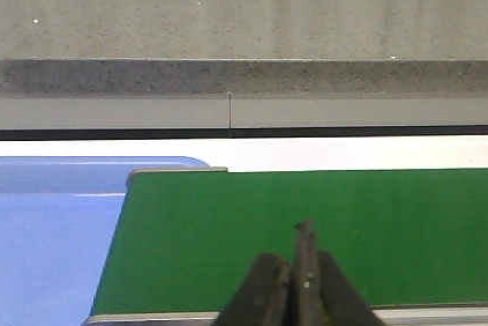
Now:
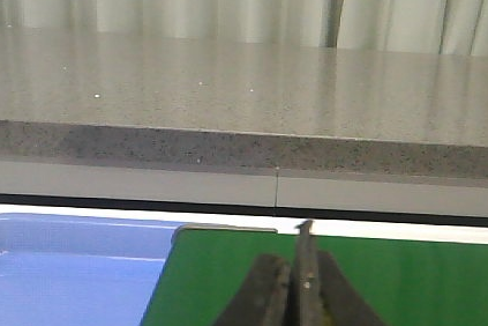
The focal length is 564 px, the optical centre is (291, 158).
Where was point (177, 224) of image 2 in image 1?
[130, 161]
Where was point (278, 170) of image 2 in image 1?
[229, 94]
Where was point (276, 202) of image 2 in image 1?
[228, 124]
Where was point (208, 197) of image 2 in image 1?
[162, 123]
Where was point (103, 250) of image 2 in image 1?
[61, 188]
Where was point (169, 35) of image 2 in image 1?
out of view
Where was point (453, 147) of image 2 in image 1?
[400, 62]
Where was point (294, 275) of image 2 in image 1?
on the gripper
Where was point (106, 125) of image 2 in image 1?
[48, 58]
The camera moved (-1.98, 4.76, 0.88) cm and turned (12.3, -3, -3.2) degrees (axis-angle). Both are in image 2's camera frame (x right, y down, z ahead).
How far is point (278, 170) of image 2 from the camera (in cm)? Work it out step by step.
In image 1: (229, 94)
Lens distortion: small
Without the rotation = (229, 94) rotated by (-12.3, 3, 3.2) degrees = (259, 213)
Shift in y = 213 - 170 = 43 px
Pixels from centre = 213 - 158 = 55 px
Depth = (focal length * move down - pixels from centre * move ahead) / shift = (564 * 4.76 - 55 * 0.88) / 43 = (2684.64 - 48.4) / 43 = 2636.24 / 43 = 61.3 cm
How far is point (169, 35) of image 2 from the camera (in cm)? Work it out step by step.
In image 1: out of view, so can't triangulate
Depth ≈ 117.2 cm
